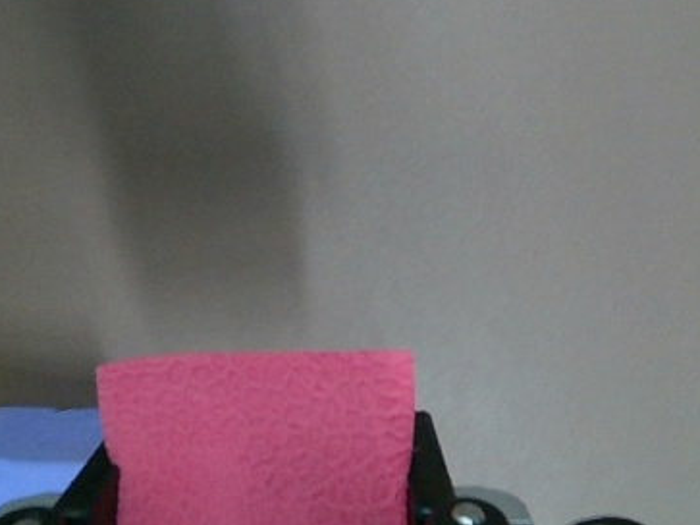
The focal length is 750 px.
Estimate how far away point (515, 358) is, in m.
0.317
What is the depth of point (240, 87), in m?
0.317
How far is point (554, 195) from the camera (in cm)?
31.8
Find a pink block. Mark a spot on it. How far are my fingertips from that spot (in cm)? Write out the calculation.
Where the fingertips would meet: pixel (273, 446), depth ~ 16.4 cm
Pink block: pixel (265, 460), depth ~ 13.1 cm
Ahead = object depth - fingertip depth = 13.1 - 16.4 = -3.3 cm
Right of the fingertips ~ 0.1 cm
Down from the fingertips ~ -1.0 cm
Distance = sqrt(ahead**2 + right**2 + down**2) = sqrt((-3.3)**2 + 0.1**2 + (-1.0)**2) = 3.4 cm
